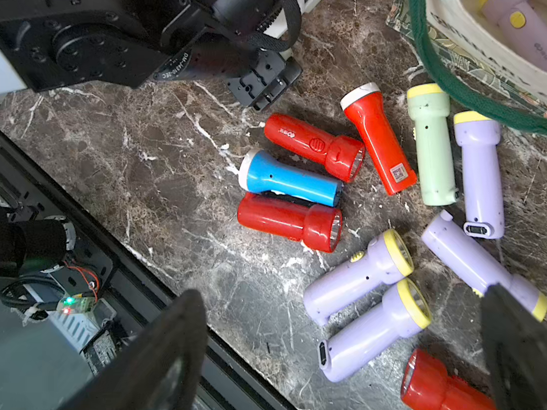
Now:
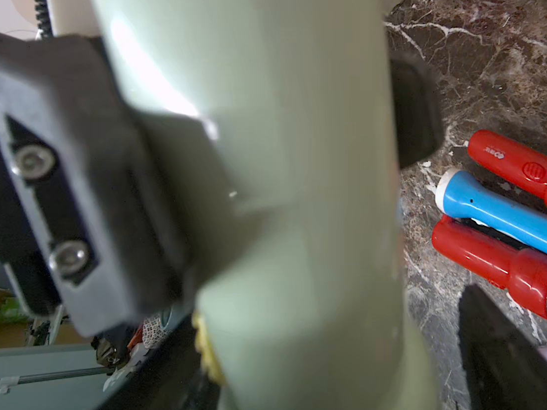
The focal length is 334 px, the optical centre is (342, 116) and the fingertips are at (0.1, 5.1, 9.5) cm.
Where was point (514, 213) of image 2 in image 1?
[304, 180]
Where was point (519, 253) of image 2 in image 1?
[310, 210]
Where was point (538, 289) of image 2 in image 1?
[323, 233]
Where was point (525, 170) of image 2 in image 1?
[311, 145]
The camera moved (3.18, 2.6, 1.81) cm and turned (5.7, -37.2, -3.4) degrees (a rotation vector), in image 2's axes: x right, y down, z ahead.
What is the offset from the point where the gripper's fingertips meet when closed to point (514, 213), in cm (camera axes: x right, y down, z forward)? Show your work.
Same point in image 1: (304, 180)
Lens distortion: small
Without the rotation = (304, 180) rotated by (-5.7, 37.2, 3.4) degrees = (537, 234)
Disparity in x = 537 - 514 = 23 px
Pixels from centre = 537 - 342 = 195 px
Depth = (focal length * move right - pixels from centre * move ahead) / disparity = (334 * 3.18 - 195 * 1.81) / 23 = (1062.12 - 352.95) / 23 = 709.17 / 23 = 30.8 cm
Right of the camera ≈ 16.0 cm
Down from the camera ≈ 8.4 cm
From the fingertips = (right, down, depth) - fingertips = (16.0, 8.4, 30.8) - (0.1, 5.1, 9.5) = (15.9, 3.3, 21.3) cm
Would the fingertips close on that exact spot? no
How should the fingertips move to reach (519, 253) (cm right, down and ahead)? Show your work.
Same point in image 1: (310, 210)
Lens distortion: small
Without the rotation = (310, 210) rotated by (-5.7, 37.2, 3.4) degrees = (543, 272)
Disparity in x = 543 - 519 = 24 px
Pixels from centre = 543 - 342 = 201 px
Depth = (focal length * move right - pixels from centre * move ahead) / disparity = (334 * 3.18 - 201 * 1.81) / 24 = (1062.12 - 363.81) / 24 = 698.31 / 24 = 29.1 cm
Right of the camera ≈ 15.6 cm
Down from the camera ≈ 11.2 cm
From the fingertips = (right, down, depth) - fingertips = (15.6, 11.2, 29.1) - (0.1, 5.1, 9.5) = (15.5, 6.1, 19.6) cm
Would the fingertips close on that exact spot? no
